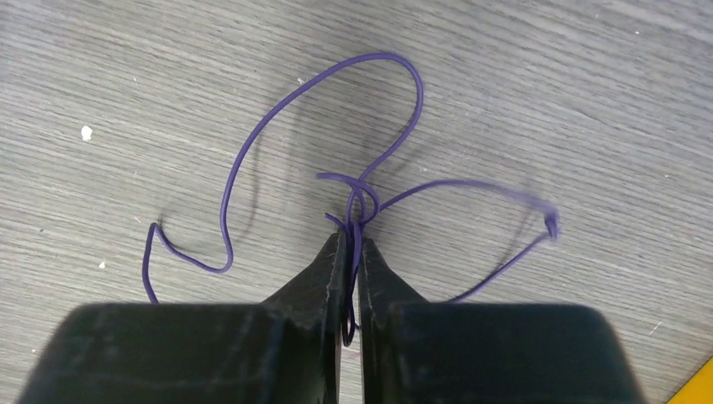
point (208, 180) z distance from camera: 140 mm
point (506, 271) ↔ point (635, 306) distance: 66 mm
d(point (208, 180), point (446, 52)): 98 mm
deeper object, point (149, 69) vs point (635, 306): point (635, 306)
